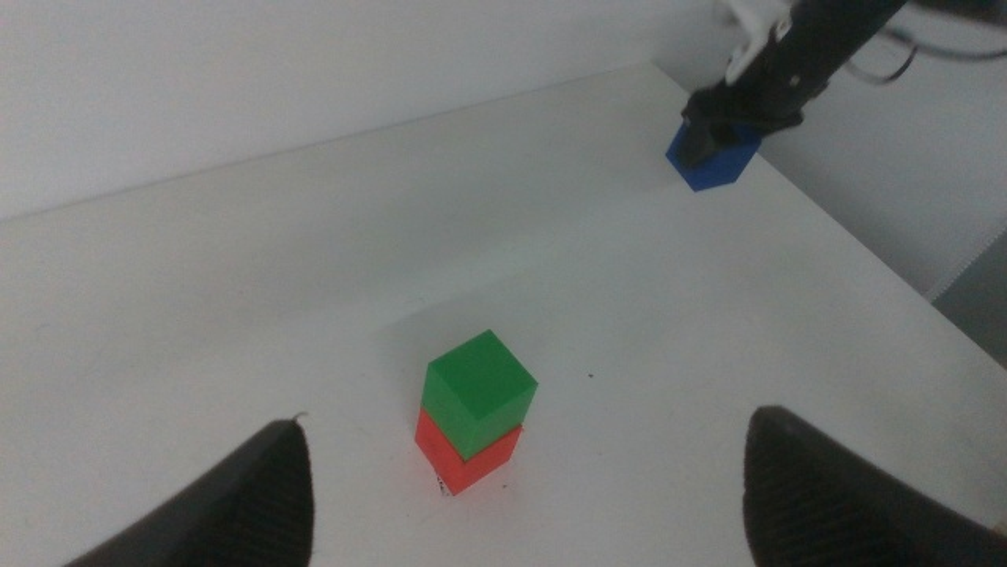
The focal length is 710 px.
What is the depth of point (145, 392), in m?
0.508
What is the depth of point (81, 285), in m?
0.557
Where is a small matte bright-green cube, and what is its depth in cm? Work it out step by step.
Position in the image: (480, 386)
Edges: (435, 420), (520, 364)
Apparent size = √((520 - 435)² + (420 - 364)²) = 102 px
True size ≈ 6.7 cm
Depth = focal length × true size / apparent size = 710 × 6.7 / 102 = 46.6 cm
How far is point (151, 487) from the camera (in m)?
0.466
